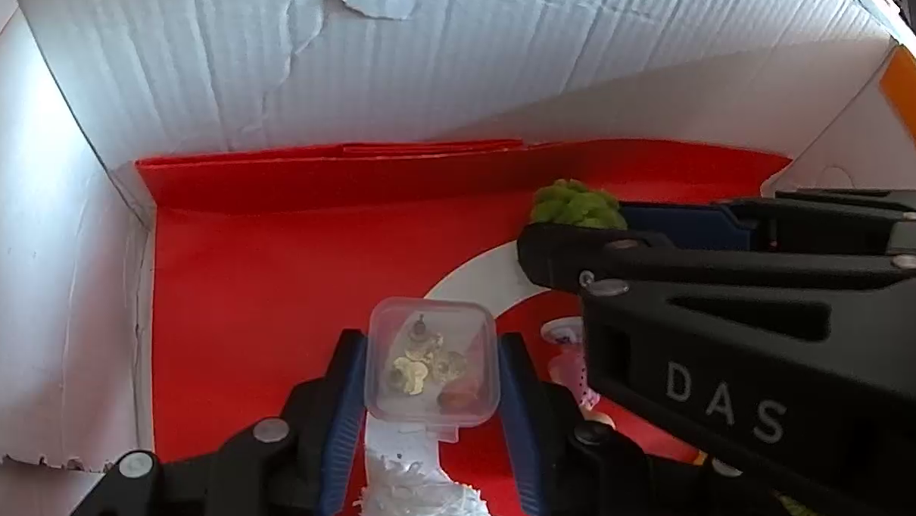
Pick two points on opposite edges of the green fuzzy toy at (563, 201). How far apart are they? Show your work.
True size ≈ 2.7 cm
Opposite edges: (533, 199), (618, 207)
Size in pixels = √((618 − 533)² + (207 − 199)²) = 85 px
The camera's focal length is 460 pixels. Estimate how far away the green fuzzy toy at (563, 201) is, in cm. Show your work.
Distance = focal length × true size ÷ size in pixels = 460 × 2.7 ÷ 85 = 14.6 cm
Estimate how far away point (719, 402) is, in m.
0.041
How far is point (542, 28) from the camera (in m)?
0.106
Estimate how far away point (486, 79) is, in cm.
11.8
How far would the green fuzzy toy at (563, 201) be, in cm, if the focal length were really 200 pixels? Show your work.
Distance = focal length × true size ÷ size in pixels = 200 × 2.7 ÷ 85 = 6.4 cm
